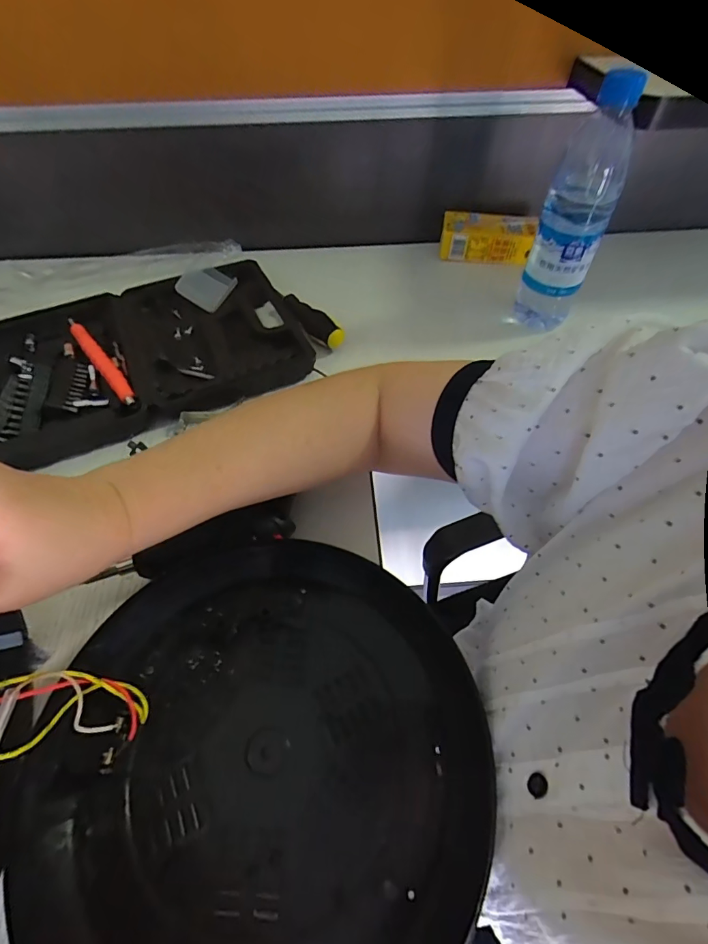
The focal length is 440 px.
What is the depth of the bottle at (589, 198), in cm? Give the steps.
Edges: (638, 68), (526, 326)
Real size ≈ 27.8 cm
Size in pixels = √((638 - 526)² + (326 - 68)²) = 281 px
Distance = focal length × real size / size in pixels = 440 × 27.8 / 281 = 43.5 cm
